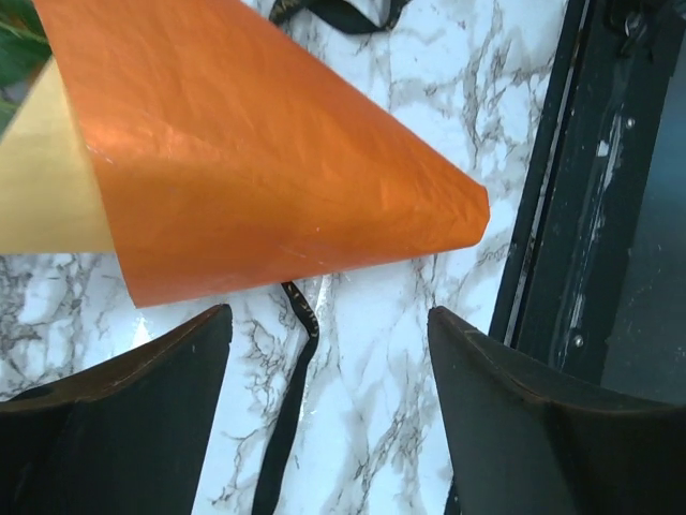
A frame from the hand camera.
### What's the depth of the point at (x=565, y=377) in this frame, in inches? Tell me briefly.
The depth of the point at (x=565, y=377) is 3.4 inches.

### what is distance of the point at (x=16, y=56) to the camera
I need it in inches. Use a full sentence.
In this image, the depth of the point at (x=16, y=56) is roughly 9.3 inches.

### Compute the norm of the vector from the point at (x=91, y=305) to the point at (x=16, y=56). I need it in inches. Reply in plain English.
Straight-line distance, the point at (x=91, y=305) to the point at (x=16, y=56): 6.2 inches.

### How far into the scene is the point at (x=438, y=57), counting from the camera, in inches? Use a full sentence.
The camera sees the point at (x=438, y=57) at a depth of 14.5 inches.

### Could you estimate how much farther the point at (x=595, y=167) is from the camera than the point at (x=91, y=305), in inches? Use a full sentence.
The point at (x=595, y=167) is more remote from the camera than the point at (x=91, y=305) by 5.8 inches.

